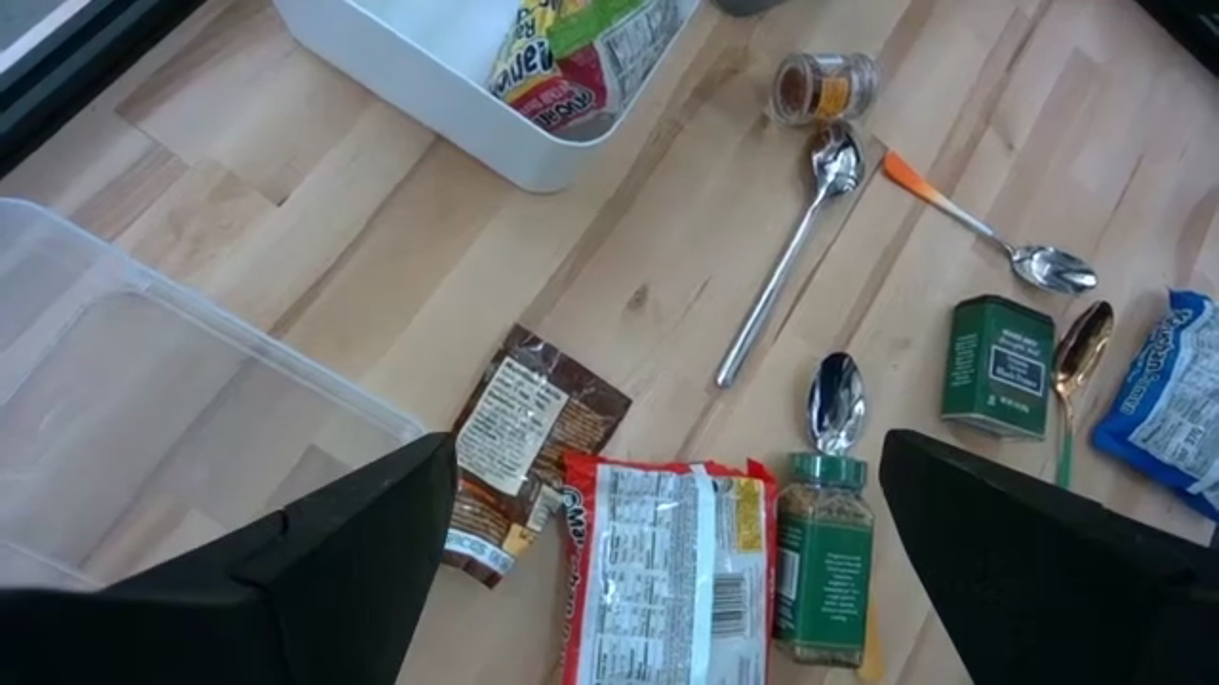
Operator: If a flashlight at the green-capped spice jar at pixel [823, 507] were aimed straight at the brown packet at pixel [543, 410], which way across the photo would its beam point, right or left?
Robot: left
Operator: When the brown packet at pixel [543, 410] is pulled away from the green-capped spice jar, which side of the brown packet at pixel [543, 410] goes last, left or right?
Robot: right
